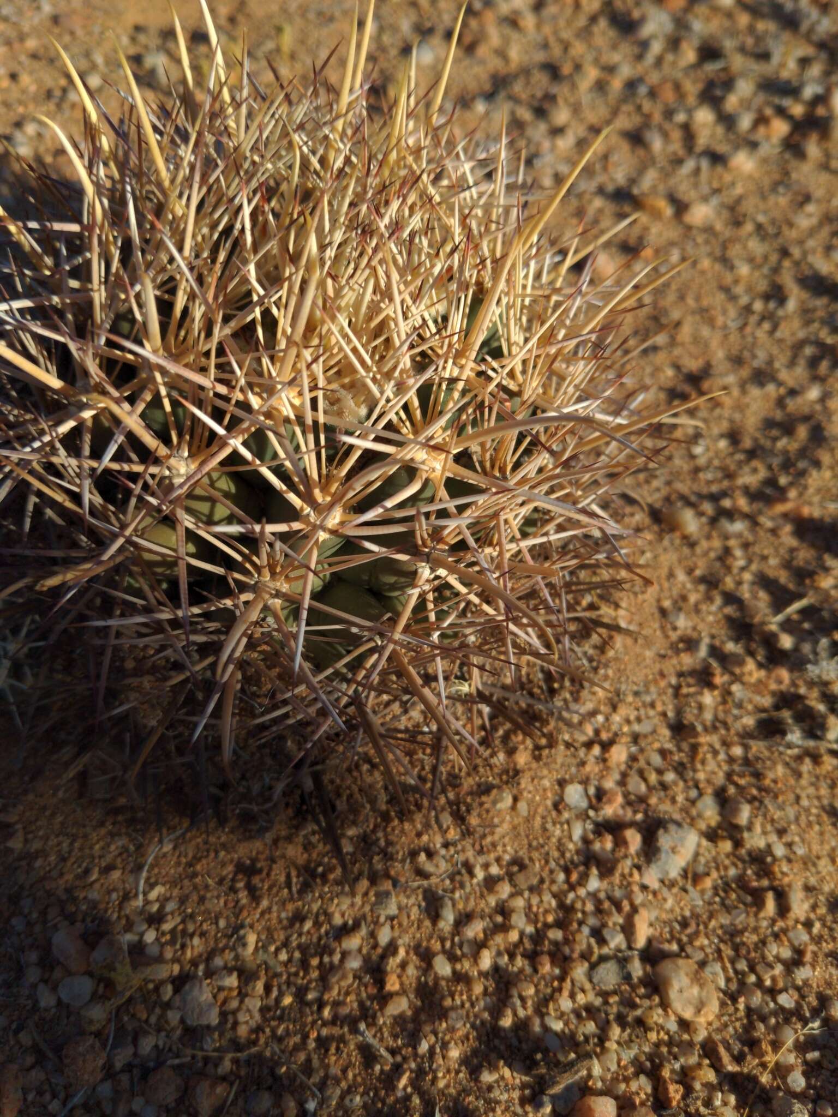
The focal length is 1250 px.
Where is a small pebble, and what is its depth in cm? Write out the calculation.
Position in the image: (686, 990)
Endpoints: (659, 962), (713, 1018)
Size in the image = √((713 - 659)² + (1018 - 962)²) = 78 px
Physical size ≈ 1.6 cm
Distance = focal length × physical size / size in the image = 1250 × 1.6 / 78 = 25.6 cm
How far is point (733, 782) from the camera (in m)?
0.294
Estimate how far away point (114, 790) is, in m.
0.261
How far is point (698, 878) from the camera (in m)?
0.277
